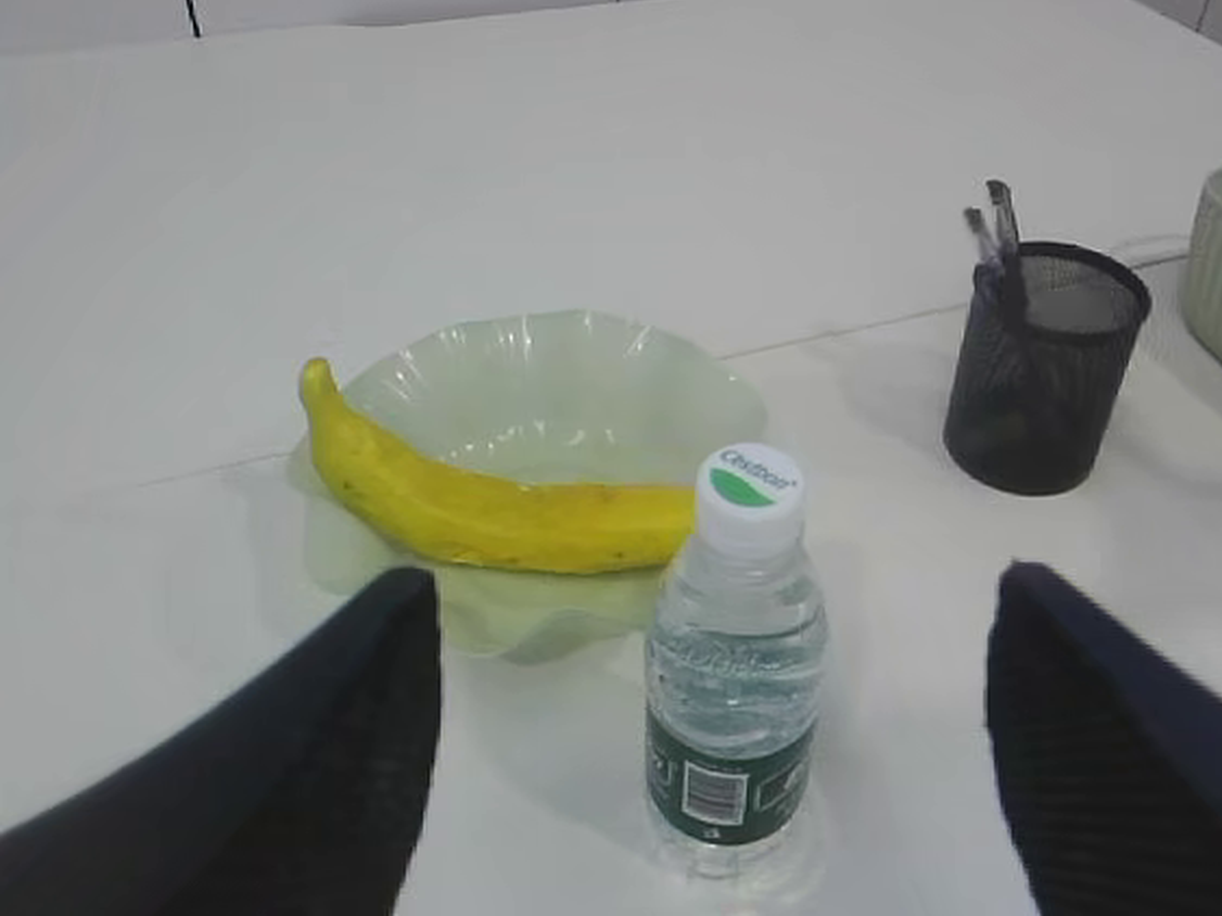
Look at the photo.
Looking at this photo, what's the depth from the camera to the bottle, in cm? 32.8
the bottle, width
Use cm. 5.6
